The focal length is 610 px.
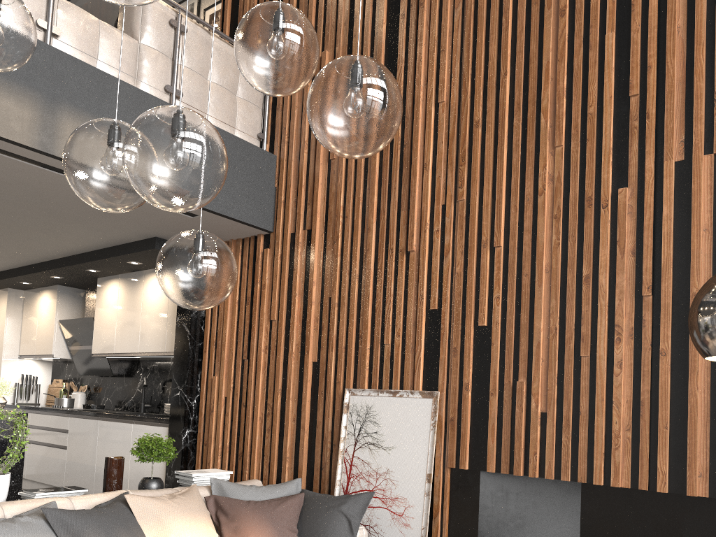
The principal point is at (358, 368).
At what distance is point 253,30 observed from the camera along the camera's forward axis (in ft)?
5.28

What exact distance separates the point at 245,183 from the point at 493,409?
2.48 metres

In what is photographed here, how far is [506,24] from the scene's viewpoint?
3.60 meters

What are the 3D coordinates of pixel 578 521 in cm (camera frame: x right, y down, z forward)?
(129, 90, 358)

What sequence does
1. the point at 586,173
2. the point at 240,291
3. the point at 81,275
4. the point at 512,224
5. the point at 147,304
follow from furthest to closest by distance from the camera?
the point at 81,275 > the point at 147,304 > the point at 240,291 > the point at 512,224 > the point at 586,173

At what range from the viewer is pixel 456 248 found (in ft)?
12.2

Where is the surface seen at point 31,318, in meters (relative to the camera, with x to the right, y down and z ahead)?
(-3.92, -0.60, 7.34)

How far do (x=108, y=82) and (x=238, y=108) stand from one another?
110 cm

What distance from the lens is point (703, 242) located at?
2891 mm

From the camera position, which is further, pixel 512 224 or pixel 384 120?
pixel 512 224

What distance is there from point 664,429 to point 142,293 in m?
4.74

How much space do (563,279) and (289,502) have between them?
200 cm

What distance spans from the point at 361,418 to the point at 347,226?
1.34m

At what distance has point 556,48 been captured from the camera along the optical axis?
343 cm

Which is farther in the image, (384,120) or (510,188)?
(510,188)

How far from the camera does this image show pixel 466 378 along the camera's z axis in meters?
3.59

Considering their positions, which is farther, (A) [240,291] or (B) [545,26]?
(A) [240,291]

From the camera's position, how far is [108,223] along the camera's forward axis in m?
4.72

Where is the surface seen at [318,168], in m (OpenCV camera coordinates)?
(-0.29, -1.45, 4.45)

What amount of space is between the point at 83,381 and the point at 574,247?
19.8ft

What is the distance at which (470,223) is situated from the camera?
365 centimetres

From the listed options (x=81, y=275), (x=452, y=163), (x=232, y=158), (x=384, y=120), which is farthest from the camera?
(x=81, y=275)

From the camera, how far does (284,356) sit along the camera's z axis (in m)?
4.56
